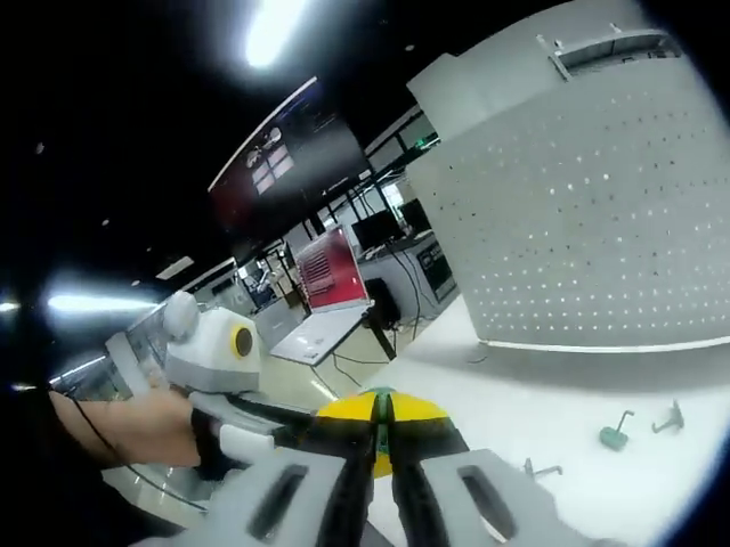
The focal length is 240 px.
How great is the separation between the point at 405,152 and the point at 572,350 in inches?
160.00

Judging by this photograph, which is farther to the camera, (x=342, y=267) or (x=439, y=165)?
(x=342, y=267)

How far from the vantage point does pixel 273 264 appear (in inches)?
176.56

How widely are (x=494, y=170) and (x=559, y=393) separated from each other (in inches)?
12.75

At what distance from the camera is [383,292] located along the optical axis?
2.677 m

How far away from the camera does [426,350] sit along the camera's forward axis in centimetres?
54.5

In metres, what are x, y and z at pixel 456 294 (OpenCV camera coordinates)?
(0.893, 0.170, 2.679)

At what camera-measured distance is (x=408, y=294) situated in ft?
8.432

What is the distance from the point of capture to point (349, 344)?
2.832 m

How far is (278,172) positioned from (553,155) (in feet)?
2.159

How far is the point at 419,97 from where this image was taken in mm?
2312

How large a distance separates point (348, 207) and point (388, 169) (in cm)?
178.3

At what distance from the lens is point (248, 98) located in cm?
163.9

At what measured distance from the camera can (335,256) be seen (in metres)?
0.723

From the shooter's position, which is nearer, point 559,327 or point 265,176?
point 559,327

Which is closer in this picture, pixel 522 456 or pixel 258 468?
pixel 258 468

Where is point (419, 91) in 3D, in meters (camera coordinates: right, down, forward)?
(0.489, -2.311, 2.264)

